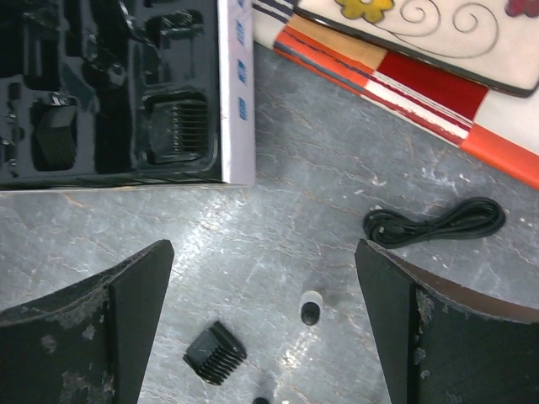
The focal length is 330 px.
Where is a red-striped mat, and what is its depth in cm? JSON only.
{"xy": [396, 93], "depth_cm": 27.9}
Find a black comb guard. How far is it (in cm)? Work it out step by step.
Pixel: (216, 352)
Edge pixels: (196, 373), (233, 336)
Size in pixels = √((233 - 196)² + (373 - 336)²) = 52 px
Actual size ≈ 4.9 cm
Depth = focal length × actual size / size in pixels = 330 × 4.9 / 52 = 31.1 cm
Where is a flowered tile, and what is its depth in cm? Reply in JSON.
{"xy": [421, 34], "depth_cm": 27.3}
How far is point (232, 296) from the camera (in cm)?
31.9
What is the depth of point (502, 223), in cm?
25.6
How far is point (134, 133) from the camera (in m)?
0.29
